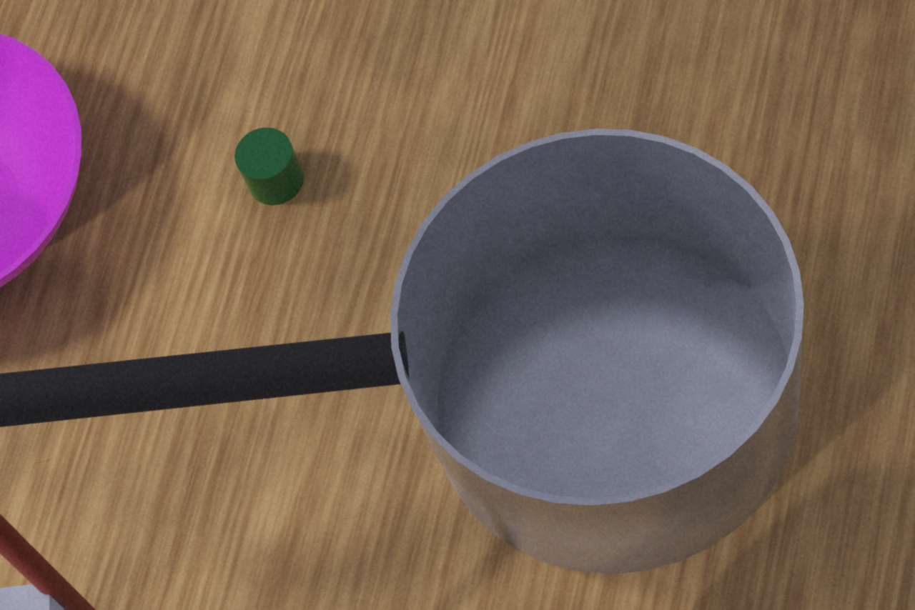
the spot at pixel <732, 446> compared to the cylinder at pixel <269, 166>, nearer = The spot at pixel <732, 446>
the spot at pixel <590, 261> z distance from camera = 101 cm
distance camera to the pot at pixel <552, 351> = 99 cm
the spot at pixel <654, 277> distance from lens = 100 cm
